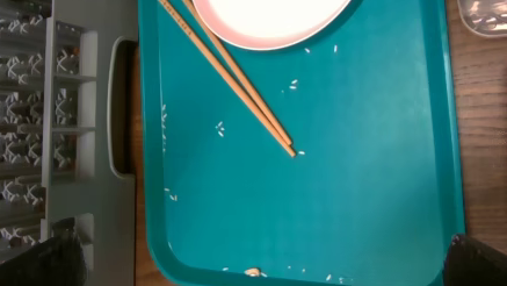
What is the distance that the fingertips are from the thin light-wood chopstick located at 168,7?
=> approx. 36.6 centimetres
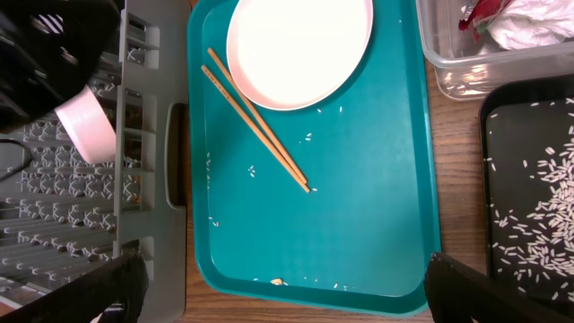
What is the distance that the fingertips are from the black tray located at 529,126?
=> approx. 27.1 centimetres
